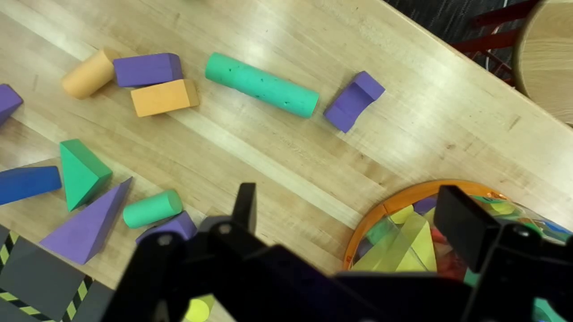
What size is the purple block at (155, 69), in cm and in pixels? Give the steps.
True size ≈ 8.6 cm
Edge pixels: (116, 74), (180, 66)
Apparent size = √((180 − 116)² + (74 − 66)²) = 64 px
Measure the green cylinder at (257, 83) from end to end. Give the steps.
True size ≈ 15.6 cm
Edge pixels: (207, 63), (314, 106)
Apparent size = √((314 − 207)² + (106 − 63)²) = 115 px
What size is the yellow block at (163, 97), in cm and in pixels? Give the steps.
True size ≈ 8.5 cm
Edge pixels: (134, 104), (195, 91)
Apparent size = √((195 − 134)² + (104 − 91)²) = 62 px
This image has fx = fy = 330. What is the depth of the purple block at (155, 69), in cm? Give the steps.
Distance from the camera = focal length × true size / apparent size = 330 × 8.6 / 64 = 44.3 cm
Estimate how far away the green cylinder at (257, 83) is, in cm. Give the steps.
Distance from the camera = focal length × true size / apparent size = 330 × 15.6 / 115 = 44.8 cm
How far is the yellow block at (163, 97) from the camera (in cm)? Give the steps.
Distance from the camera = focal length × true size / apparent size = 330 × 8.5 / 62 = 45.2 cm
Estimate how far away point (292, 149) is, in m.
0.484
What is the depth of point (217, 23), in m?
0.456
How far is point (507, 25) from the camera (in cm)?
132.9
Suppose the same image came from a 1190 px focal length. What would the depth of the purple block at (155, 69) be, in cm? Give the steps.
Distance from the camera = focal length × true size / apparent size = 1190 × 8.6 / 64 = 159.9 cm
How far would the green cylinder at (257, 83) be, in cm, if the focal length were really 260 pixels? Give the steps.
Distance from the camera = focal length × true size / apparent size = 260 × 15.6 / 115 = 35.3 cm
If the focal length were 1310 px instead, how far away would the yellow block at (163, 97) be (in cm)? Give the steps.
Distance from the camera = focal length × true size / apparent size = 1310 × 8.5 / 62 = 179.6 cm
